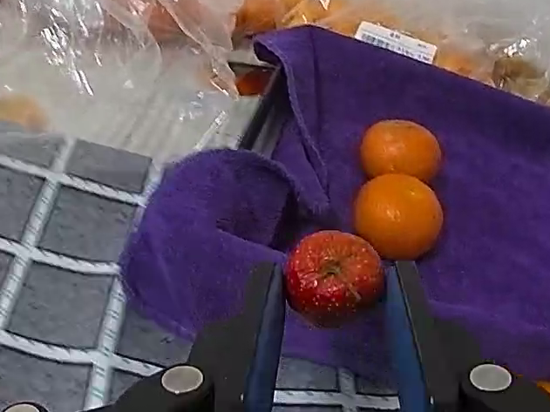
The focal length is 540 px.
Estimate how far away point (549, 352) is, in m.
0.173
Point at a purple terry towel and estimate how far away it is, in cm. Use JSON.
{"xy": [542, 260], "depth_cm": 26.0}
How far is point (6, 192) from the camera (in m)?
0.192
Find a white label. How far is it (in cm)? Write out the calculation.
Location: (383, 37)
Edges: (357, 28), (435, 55)
Apparent size = √((435 − 357)² + (55 − 28)²) = 83 px
Physical size ≈ 5.7 cm
Depth = focal length × physical size / apparent size = 540 × 5.7 / 83 = 37.1 cm
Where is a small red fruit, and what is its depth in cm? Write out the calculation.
Location: (334, 276)
Edges: (285, 278), (383, 278)
Apparent size = 383 − 285 = 98 px
Physical size ≈ 2.1 cm
Depth = focal length × physical size / apparent size = 540 × 2.1 / 98 = 11.6 cm
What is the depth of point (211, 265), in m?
0.166
